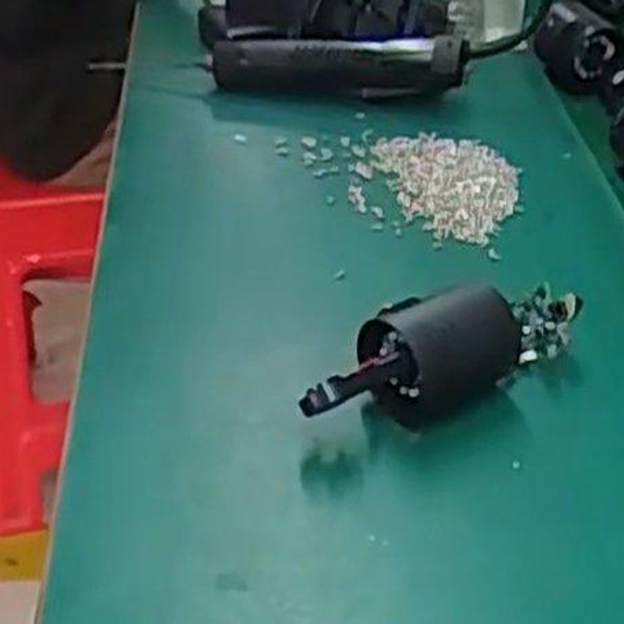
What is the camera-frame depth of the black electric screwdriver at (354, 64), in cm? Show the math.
Edges: (209, 65), (467, 65)
Physical size across the view ≈ 19.9 cm
Size in pixels = 467 − 209 = 258 px
Focal length ≈ 1100 px
Depth = focal length × physical size / size in pixels = 1100 × 19.9 / 258 = 84.8 cm
